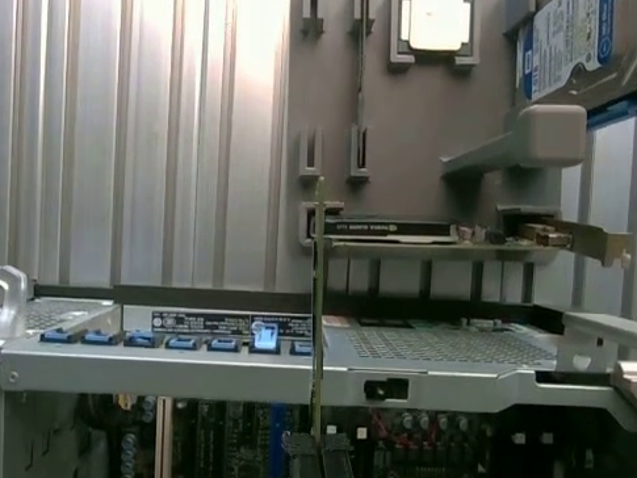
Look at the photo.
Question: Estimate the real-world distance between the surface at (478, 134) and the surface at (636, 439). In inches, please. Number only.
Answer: 8.9

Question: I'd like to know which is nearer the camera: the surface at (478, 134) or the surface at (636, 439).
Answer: surface at (636, 439)

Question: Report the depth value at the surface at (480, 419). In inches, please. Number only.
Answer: 15.1

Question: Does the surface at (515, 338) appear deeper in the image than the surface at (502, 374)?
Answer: yep

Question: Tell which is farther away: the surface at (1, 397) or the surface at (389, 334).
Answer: surface at (389, 334)

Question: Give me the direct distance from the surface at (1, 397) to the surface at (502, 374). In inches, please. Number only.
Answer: 9.0

